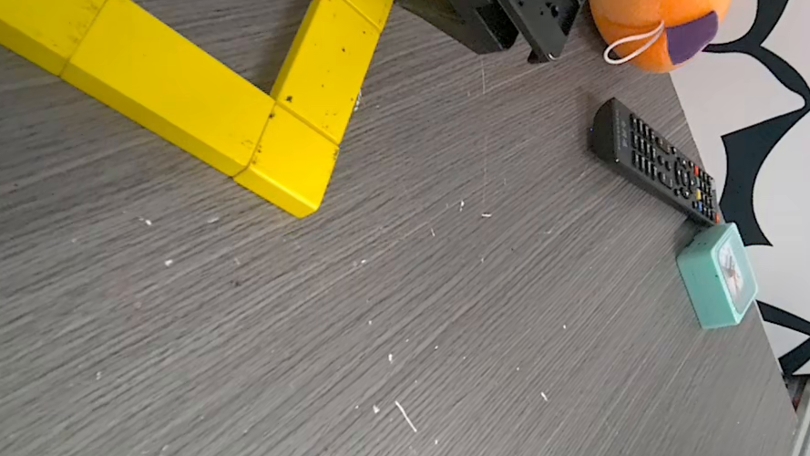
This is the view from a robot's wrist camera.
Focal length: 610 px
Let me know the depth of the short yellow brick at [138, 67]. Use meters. 0.203
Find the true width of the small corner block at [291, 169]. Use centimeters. 2.9
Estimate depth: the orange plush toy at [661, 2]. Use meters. 0.377
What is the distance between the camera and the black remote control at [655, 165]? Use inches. 17.4
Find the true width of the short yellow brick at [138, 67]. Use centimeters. 3.2
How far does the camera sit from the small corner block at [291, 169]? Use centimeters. 23.5
